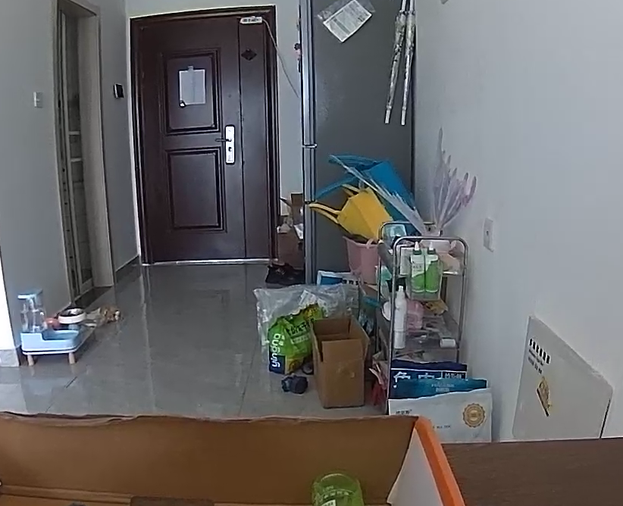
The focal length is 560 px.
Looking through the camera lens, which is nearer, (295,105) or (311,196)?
(311,196)

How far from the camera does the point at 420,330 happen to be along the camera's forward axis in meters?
1.866

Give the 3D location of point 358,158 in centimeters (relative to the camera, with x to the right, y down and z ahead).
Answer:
(21.3, -43.7, 257.0)

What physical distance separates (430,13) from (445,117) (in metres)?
0.554

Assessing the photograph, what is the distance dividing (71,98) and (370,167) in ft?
7.204

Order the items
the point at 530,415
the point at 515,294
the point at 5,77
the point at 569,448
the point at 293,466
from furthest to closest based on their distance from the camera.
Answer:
the point at 5,77 → the point at 515,294 → the point at 530,415 → the point at 569,448 → the point at 293,466

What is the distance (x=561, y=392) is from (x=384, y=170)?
150.5cm

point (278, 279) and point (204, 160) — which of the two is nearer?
point (278, 279)

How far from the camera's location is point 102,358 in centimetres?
265.1

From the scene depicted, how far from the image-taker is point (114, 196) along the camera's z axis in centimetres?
401.2

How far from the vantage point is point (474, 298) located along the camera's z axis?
5.845 ft

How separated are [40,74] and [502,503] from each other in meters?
3.245

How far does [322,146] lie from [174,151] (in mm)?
2052

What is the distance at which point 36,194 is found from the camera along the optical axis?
112.40 inches

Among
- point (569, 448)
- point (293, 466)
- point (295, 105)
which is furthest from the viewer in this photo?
point (295, 105)

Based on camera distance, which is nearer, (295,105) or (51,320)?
(51,320)

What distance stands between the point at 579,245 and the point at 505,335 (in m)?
0.466

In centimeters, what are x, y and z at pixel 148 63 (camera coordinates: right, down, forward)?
(-128.8, -161.4, 435.1)

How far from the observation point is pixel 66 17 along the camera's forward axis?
3315 mm

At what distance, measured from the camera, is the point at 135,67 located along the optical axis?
4.352 meters

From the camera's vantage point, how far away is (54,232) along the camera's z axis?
3120 millimetres

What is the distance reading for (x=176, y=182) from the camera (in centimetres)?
455.4

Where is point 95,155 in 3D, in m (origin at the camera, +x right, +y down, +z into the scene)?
(-1.487, -0.737, 3.751)
